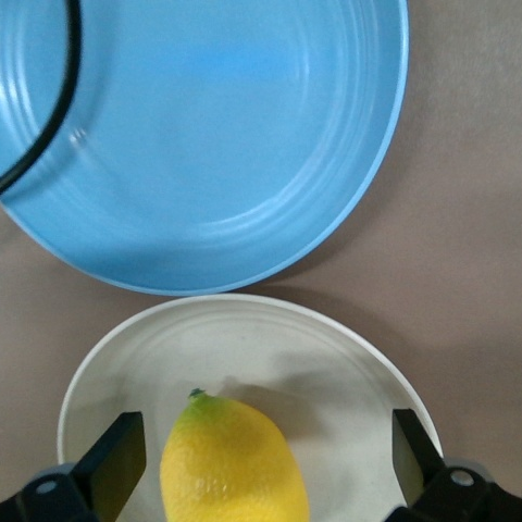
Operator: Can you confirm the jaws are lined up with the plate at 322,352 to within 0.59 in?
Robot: Nope.
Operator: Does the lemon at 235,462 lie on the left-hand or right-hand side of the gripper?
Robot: Left.
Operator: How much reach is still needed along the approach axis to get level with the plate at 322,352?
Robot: Around 3.5 cm.
